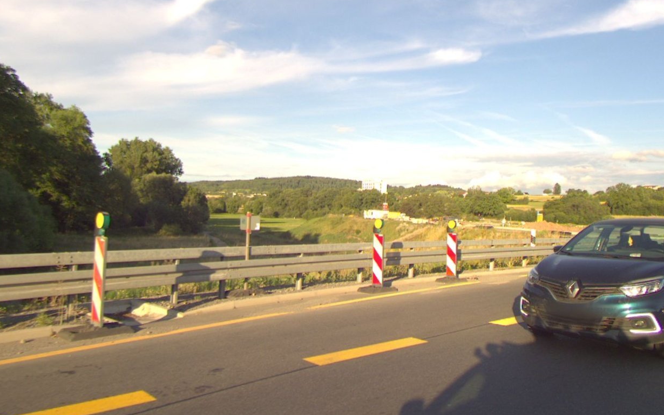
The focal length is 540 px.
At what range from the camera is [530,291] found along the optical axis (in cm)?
682

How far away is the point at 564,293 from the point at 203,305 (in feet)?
17.3

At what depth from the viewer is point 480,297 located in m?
10.5

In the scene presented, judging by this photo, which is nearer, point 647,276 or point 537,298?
point 647,276

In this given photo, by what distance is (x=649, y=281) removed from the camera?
19.2 ft

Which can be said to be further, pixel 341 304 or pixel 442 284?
pixel 442 284

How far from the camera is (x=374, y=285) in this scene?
11.1m

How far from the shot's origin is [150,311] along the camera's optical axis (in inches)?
339

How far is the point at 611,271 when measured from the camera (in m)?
6.09

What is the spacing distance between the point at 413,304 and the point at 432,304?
12.8 inches

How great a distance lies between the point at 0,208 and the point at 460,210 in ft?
182

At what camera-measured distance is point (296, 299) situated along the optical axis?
31.8 feet

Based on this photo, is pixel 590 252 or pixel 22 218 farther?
pixel 22 218

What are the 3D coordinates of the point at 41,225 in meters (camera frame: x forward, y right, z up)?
(69.12, -37.97, -2.26)

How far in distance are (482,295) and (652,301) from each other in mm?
4879

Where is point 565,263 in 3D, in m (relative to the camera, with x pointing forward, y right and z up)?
(6.63, 2.87, -0.66)

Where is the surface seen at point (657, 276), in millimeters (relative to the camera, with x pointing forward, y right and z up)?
(5907, 3546, -725)

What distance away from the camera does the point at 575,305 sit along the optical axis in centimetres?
627

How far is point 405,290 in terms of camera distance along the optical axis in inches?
443

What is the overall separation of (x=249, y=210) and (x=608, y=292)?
236 inches

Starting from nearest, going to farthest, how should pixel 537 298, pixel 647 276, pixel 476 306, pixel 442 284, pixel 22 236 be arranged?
pixel 647 276 → pixel 537 298 → pixel 476 306 → pixel 442 284 → pixel 22 236

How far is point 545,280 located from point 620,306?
0.92 meters

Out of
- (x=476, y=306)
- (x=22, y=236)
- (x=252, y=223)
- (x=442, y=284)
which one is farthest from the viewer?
(x=22, y=236)
